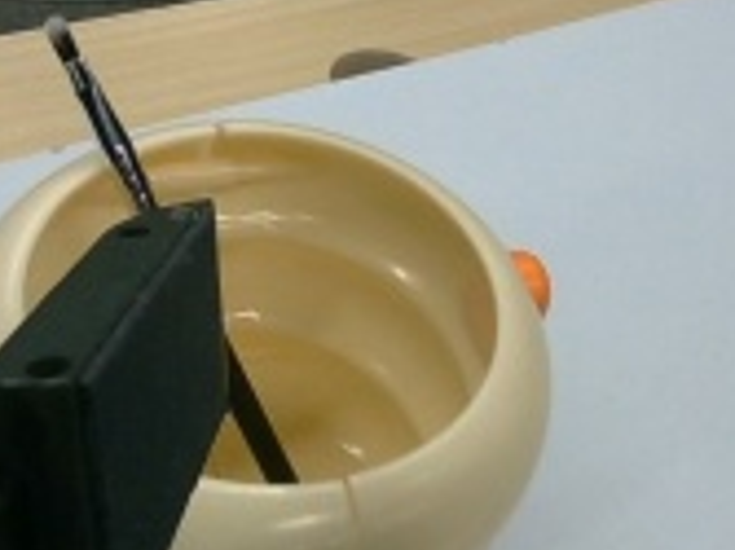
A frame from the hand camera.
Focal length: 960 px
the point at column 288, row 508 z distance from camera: 13.9 cm
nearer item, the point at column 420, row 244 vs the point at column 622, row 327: the point at column 420, row 244
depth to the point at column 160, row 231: 9.4 cm
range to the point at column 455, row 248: 19.1 cm
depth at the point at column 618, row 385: 29.7 cm
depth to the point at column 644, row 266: 33.7 cm
